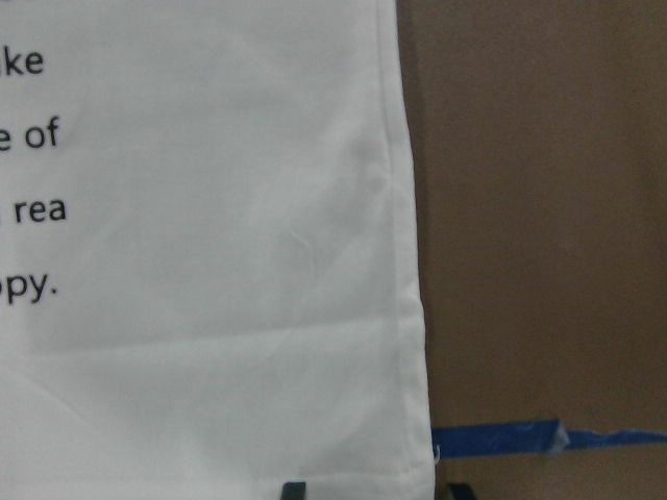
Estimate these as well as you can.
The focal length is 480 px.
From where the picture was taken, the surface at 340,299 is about 148 millimetres away.
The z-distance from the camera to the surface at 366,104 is 144 millimetres.
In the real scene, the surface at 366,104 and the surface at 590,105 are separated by 68 millimetres, point to point.
